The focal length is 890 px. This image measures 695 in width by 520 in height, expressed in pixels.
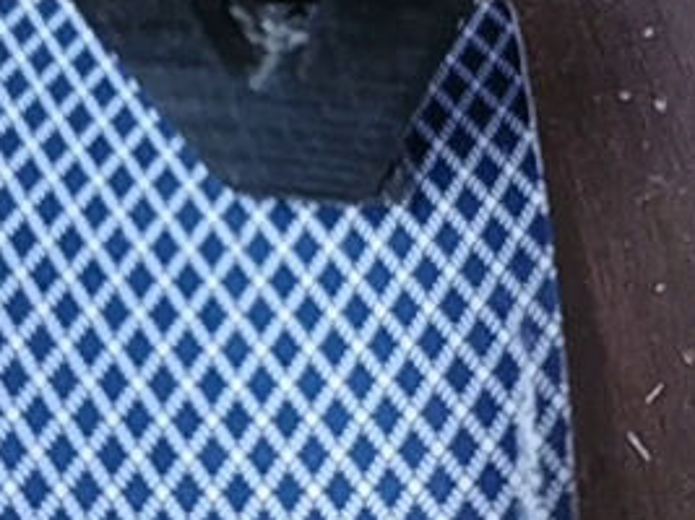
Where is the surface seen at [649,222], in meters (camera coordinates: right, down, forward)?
(0.037, -0.005, 0.104)

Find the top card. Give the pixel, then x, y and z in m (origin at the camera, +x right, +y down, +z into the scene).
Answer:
[222, 492], at (-0.010, 0.019, 0.071)

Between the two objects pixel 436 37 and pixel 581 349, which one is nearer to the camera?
pixel 436 37

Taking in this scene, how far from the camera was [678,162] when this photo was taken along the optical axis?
0.346 feet

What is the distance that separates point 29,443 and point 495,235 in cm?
4.5

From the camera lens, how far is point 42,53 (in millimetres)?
81

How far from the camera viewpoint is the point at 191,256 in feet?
0.251

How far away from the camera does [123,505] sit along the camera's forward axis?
0.070 m

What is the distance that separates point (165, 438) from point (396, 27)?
0.125 feet

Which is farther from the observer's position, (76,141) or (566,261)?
(566,261)

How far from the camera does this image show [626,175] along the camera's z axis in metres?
0.105

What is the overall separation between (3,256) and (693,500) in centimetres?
8.5

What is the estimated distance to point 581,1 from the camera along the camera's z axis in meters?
0.105

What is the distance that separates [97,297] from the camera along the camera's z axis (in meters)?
0.074

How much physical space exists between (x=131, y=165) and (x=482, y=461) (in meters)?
0.041

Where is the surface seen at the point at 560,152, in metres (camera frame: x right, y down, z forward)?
(0.026, -0.013, 0.104)

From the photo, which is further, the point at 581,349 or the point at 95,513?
the point at 581,349

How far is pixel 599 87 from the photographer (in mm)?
105
